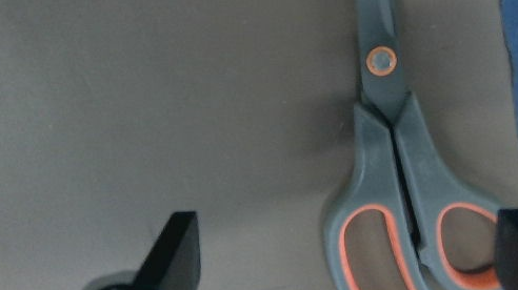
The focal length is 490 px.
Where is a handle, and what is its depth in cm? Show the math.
Location: (372, 190)
Endpoints: (324, 238), (405, 216)
Size in pixels = sqrt((405 - 324)^2 + (238 - 216)^2) = 84 px
Actual size ≈ 3.3 cm
Depth = focal length * actual size / size in pixels = 490 * 3.3 / 84 = 19.2 cm
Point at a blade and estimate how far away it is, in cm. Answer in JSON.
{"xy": [385, 90], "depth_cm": 18.2}
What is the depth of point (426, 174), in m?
0.186
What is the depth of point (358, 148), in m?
0.185
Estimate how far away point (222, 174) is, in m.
0.192
